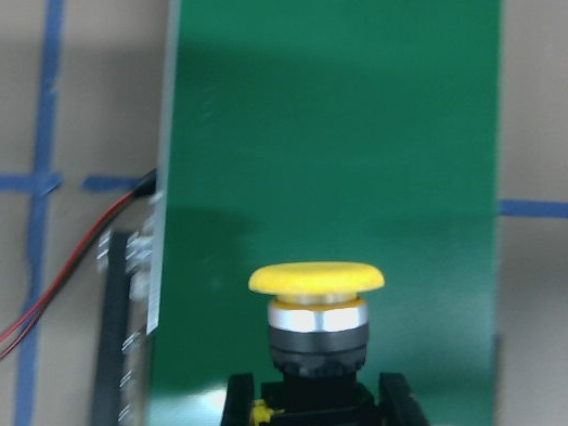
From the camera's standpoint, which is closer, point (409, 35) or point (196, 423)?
point (196, 423)

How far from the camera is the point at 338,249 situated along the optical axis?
0.703ft

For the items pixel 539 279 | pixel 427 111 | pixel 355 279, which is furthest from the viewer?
pixel 539 279

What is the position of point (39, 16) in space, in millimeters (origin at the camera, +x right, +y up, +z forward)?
(-134, 107, 275)

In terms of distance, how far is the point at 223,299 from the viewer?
20.5 centimetres

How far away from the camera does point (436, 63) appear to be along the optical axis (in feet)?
0.747

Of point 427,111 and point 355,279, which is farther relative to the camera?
point 427,111

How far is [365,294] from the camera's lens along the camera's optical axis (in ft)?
0.704

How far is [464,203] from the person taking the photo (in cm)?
22.5

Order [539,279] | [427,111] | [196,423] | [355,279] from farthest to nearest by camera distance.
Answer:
[539,279] > [427,111] > [196,423] > [355,279]

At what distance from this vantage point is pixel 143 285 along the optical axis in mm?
226

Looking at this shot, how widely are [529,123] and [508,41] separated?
0.052 m

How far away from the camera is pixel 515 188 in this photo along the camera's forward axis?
31.2cm

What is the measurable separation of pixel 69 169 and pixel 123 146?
0.031 metres

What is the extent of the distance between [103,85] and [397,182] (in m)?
0.169

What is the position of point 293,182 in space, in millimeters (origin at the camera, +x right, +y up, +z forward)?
(4, 13, 213)

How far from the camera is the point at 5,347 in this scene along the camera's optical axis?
25.9cm

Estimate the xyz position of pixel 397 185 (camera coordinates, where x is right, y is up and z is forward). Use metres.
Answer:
(0.049, 0.012, 0.220)

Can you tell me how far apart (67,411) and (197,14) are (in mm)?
210

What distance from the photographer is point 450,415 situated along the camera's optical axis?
217 millimetres

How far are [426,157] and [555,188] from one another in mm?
141

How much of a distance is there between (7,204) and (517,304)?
29.8cm

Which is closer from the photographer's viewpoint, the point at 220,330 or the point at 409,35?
the point at 220,330
